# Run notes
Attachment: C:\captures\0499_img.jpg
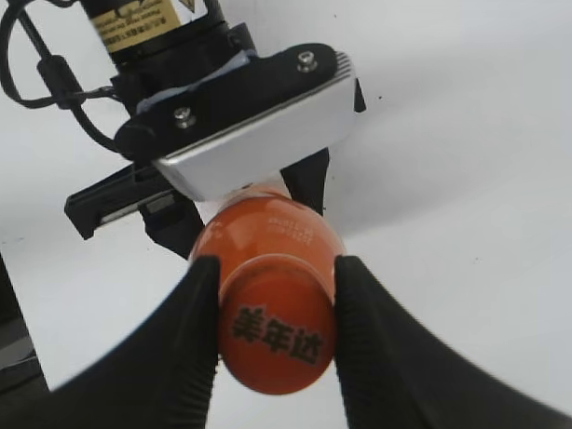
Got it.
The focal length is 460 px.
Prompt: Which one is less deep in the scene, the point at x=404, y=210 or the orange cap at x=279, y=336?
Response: orange cap at x=279, y=336

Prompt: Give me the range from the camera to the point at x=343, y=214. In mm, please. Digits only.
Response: 393

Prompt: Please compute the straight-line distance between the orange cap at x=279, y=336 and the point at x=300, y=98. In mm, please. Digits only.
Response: 93

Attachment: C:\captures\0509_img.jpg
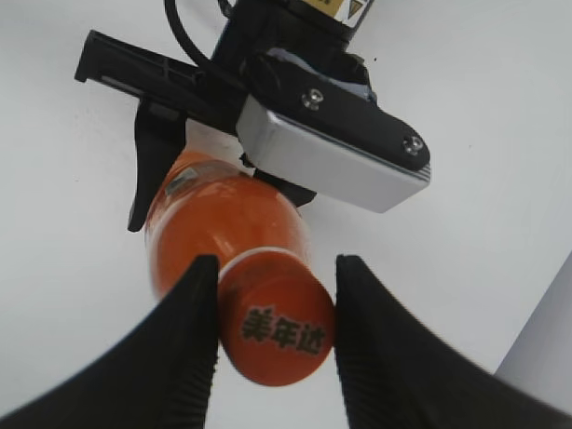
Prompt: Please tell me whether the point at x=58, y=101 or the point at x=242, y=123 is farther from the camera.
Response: point at x=58, y=101

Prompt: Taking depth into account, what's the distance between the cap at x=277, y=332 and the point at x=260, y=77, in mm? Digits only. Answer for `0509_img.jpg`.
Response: 95

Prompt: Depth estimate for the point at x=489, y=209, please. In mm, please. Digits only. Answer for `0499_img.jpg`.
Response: 406

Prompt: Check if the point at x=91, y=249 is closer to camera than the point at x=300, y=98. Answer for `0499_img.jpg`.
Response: No.

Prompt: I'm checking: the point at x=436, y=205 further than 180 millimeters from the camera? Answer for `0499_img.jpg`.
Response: Yes.

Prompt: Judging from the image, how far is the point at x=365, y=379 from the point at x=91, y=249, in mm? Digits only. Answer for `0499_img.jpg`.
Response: 330

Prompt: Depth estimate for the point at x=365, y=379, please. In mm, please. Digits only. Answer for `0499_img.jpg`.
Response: 85

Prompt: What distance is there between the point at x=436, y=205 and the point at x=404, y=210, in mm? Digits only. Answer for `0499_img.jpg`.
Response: 29

